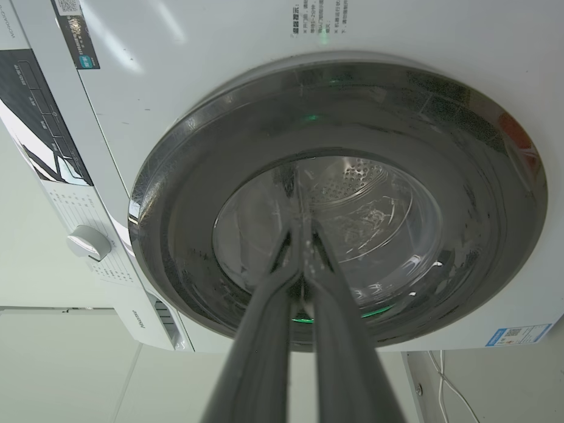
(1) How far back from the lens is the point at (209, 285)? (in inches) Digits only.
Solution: 17
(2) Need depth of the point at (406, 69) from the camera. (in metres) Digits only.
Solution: 0.22
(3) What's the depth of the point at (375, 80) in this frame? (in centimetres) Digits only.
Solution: 22
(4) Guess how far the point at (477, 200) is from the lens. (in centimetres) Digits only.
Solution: 31
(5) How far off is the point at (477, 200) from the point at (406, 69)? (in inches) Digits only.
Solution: 7
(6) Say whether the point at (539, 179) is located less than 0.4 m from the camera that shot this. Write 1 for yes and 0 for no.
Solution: 1
